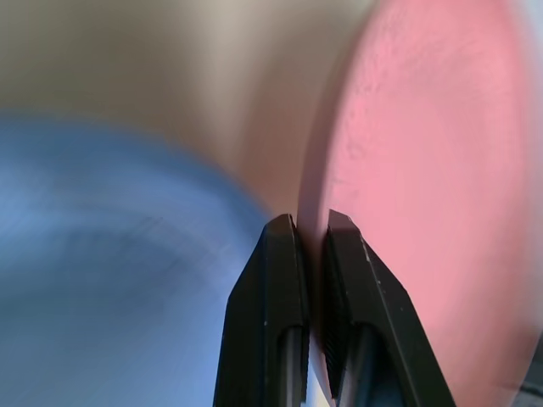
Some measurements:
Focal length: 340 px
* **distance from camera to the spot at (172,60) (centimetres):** 12
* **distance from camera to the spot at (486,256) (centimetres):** 19
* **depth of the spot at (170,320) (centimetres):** 12
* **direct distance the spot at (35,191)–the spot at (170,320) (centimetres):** 6
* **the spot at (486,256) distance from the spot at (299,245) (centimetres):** 16
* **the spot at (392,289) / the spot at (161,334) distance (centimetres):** 9
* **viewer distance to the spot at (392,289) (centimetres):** 7
